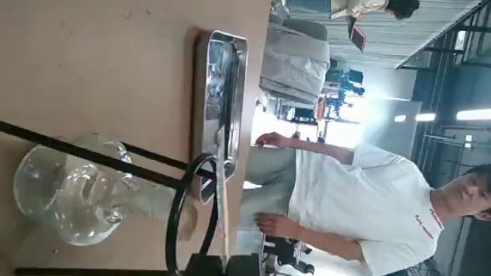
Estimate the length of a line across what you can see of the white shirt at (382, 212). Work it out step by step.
Physical size ≈ 58.5 cm
Endpoints: (296, 151), (435, 250)
Size in pixels = √((435 - 296)² + (250 - 151)²) = 171 px
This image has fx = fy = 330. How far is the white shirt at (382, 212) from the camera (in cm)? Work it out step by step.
Depth = focal length · physical size / size in pixels = 330 · 58.5 / 171 = 112.9 cm
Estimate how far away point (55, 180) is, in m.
0.210
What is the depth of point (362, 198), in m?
1.159
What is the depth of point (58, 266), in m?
0.271
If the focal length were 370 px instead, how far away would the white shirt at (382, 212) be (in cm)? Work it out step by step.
Depth = focal length · physical size / size in pixels = 370 · 58.5 / 171 = 126.6 cm
